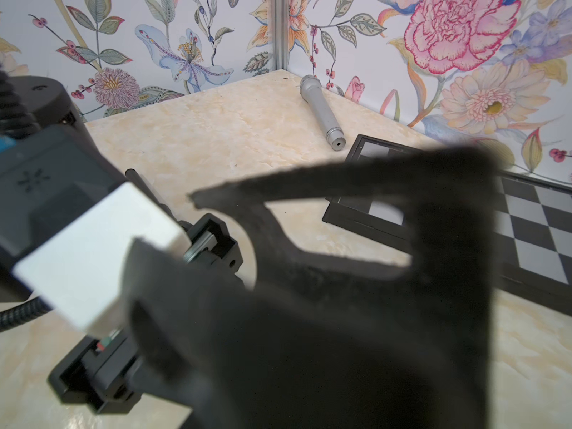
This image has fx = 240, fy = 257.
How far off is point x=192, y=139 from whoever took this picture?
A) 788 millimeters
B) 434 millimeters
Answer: B
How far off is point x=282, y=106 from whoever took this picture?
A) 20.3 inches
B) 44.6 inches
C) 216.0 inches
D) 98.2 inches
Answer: A
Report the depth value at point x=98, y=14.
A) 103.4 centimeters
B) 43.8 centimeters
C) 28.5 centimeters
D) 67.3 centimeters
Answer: B
